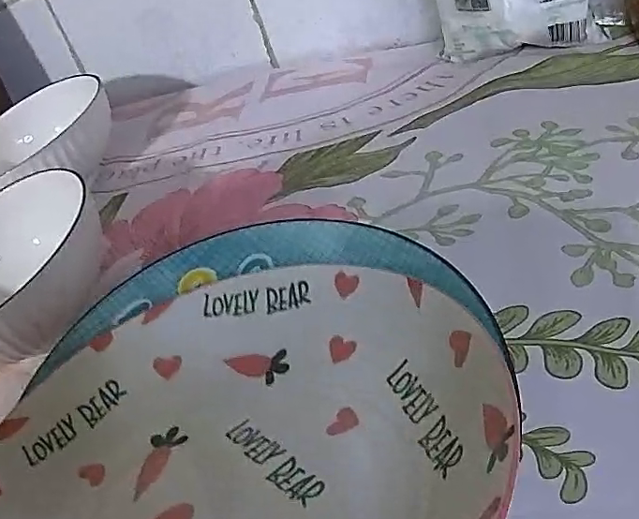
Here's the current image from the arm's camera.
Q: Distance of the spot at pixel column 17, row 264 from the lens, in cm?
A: 38.3 cm
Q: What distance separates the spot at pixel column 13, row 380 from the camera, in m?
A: 0.351 m
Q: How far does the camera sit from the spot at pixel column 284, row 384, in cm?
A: 22.4 cm
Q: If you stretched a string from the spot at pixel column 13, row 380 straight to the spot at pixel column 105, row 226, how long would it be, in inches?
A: 4.5 in
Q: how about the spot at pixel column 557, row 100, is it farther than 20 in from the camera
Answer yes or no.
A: No
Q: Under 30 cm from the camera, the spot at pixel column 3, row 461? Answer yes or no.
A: Yes
